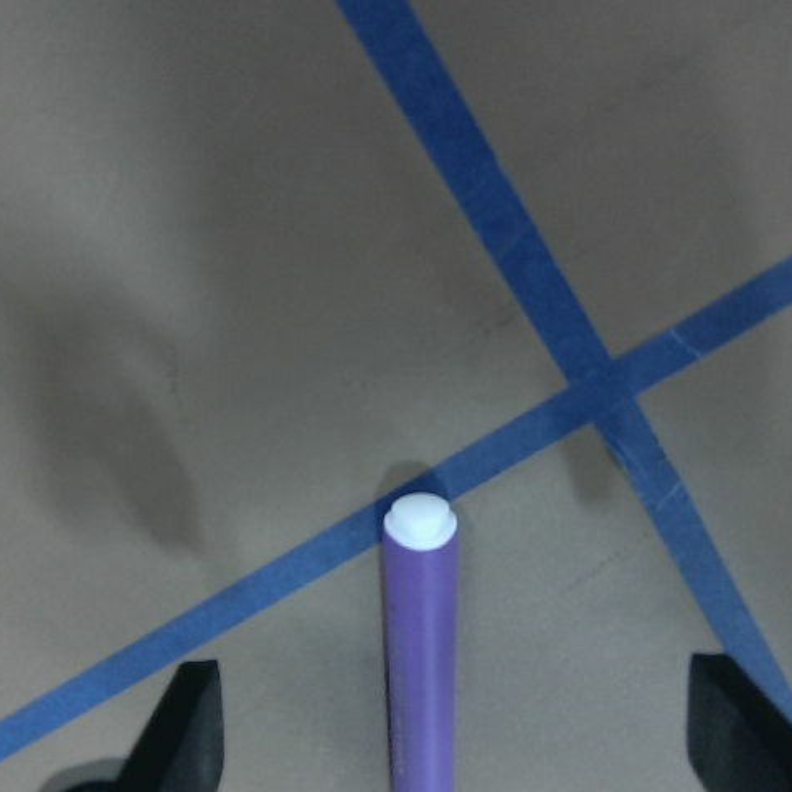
(1) distance from fingertips to the purple pen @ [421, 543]? (Unit: cm) Leave out the unit.
Solution: 2.9
